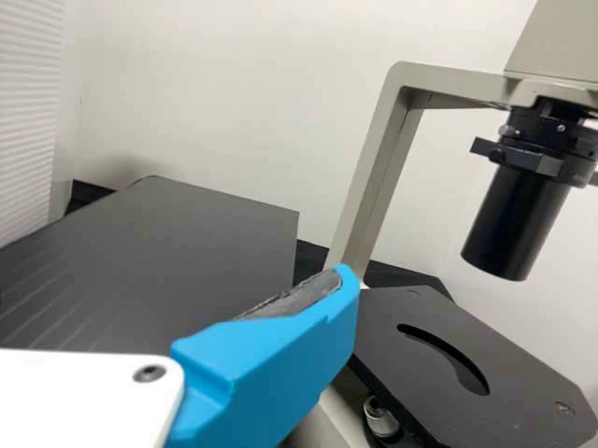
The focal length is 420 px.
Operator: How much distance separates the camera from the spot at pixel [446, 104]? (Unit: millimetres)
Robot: Approximately 351 millimetres.
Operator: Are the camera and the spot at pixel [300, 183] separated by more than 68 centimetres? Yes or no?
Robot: Yes
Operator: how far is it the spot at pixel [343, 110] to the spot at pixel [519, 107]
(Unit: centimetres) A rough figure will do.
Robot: Straight line: 77 centimetres.
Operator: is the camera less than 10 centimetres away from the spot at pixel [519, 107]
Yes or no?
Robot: No
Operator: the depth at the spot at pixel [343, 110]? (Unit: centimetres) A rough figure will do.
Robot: Roughly 101 centimetres.
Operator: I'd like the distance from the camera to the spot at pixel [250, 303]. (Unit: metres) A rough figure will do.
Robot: Close to 0.39 metres.
